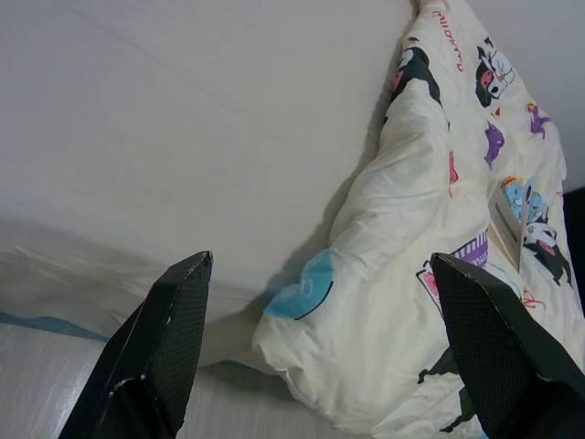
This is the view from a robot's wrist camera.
1. Is the point at <319, 59> nearer the camera than the point at <511, 179>, or is it the reverse?
The point at <319, 59>.
2. What depth would a depth sensor at the camera report for the point at <127, 132>? A rough figure will do. Don't use digits.
Thirty-two centimetres.
3. What is the depth value of the point at <264, 157>? A rough figure will do. Don't use digits.
Thirty-nine centimetres.
4. I want to know how far the point at <231, 188> is from the camera. A rough figure will do. Don't use digits.
Thirty-six centimetres.
5. What's the z-distance of the point at <171, 357> from the camera? A rough figure will do. Don't use digits.
Eight centimetres.
6. how far apart the point at <502, 71> and the point at <319, 59>
A rough figure will do. Don't use digits.
Sixty-four centimetres.
